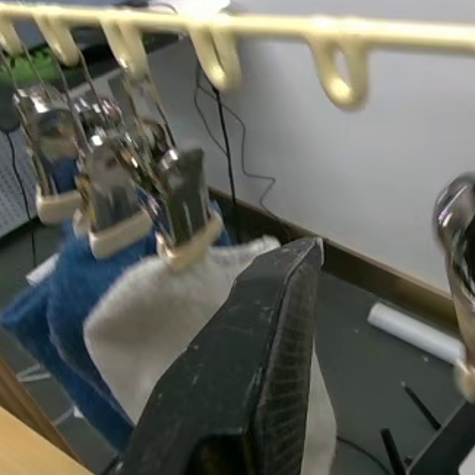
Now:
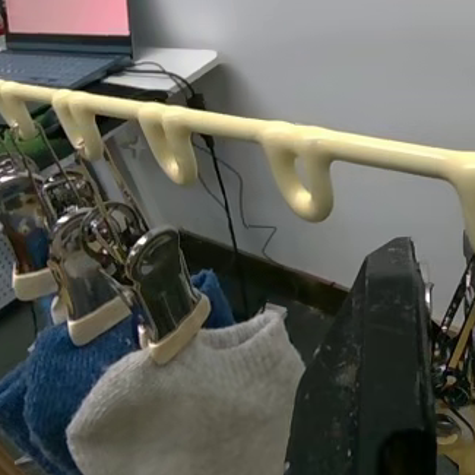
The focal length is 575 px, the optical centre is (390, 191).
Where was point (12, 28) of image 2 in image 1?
out of view
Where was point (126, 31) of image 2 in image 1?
out of view
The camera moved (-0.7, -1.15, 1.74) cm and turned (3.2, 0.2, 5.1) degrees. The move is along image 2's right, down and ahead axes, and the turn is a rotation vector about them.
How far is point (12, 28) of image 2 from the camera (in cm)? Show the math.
In image 1: out of view, so can't triangulate
Depth: about 118.2 cm
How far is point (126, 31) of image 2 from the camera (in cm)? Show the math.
In image 1: out of view, so can't triangulate
Depth: about 103.1 cm
